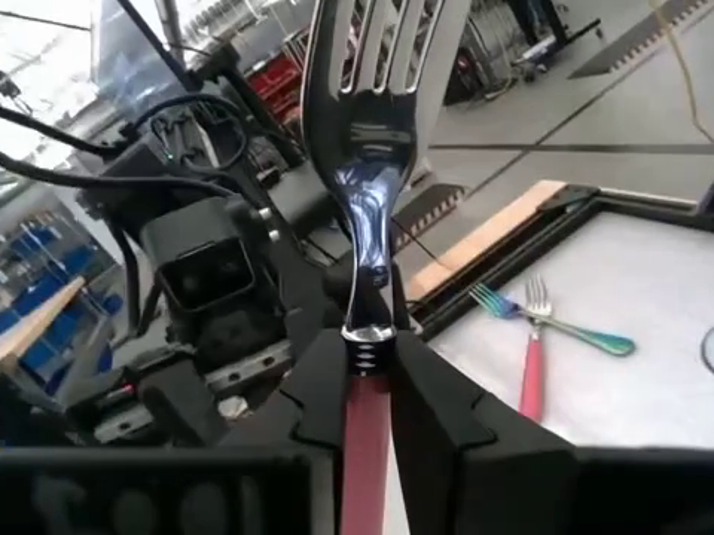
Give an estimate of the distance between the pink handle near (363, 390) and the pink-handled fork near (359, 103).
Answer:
6 cm
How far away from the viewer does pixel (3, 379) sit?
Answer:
50 cm
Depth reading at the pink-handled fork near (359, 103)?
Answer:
10 cm
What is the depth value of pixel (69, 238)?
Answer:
419 cm
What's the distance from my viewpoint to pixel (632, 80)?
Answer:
321 cm
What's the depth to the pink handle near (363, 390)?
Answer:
10 cm
